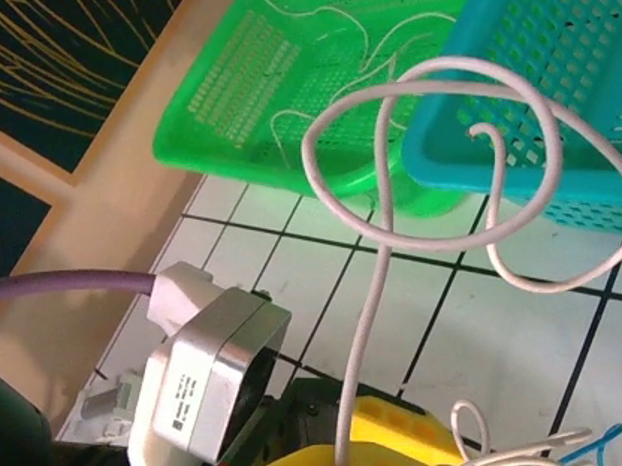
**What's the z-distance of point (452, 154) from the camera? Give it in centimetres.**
30.9 centimetres.

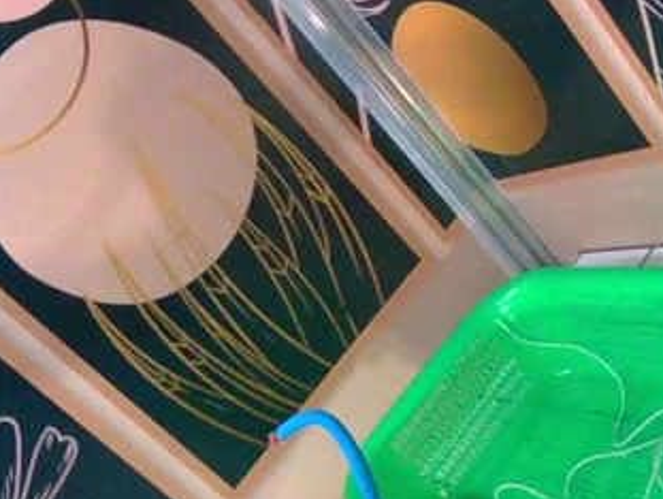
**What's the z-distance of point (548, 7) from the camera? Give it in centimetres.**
67.6 centimetres.

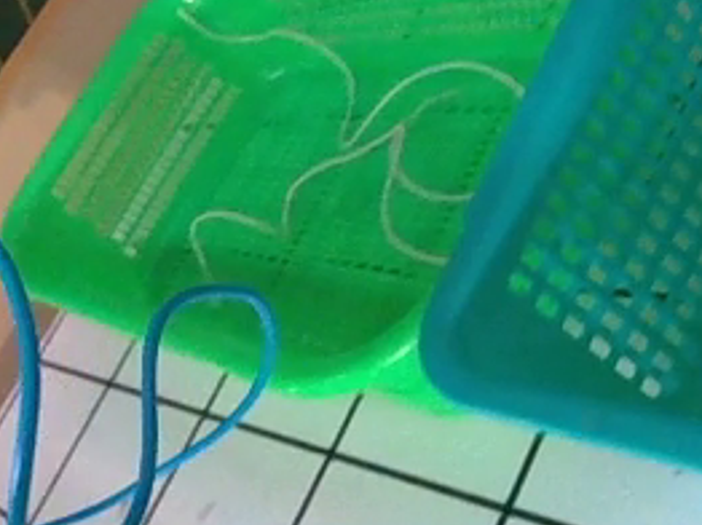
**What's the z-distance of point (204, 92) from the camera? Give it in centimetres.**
70.1 centimetres.

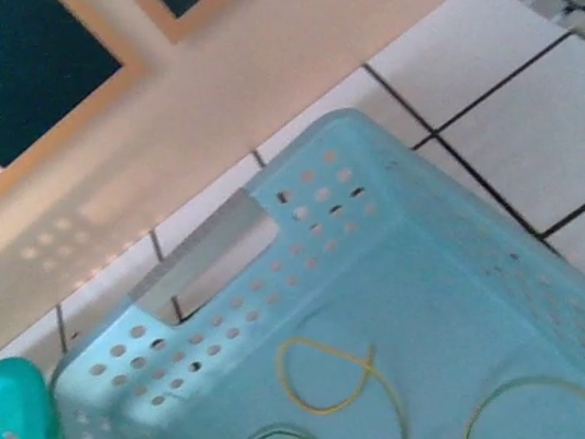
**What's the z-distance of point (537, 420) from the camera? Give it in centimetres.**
25.0 centimetres.

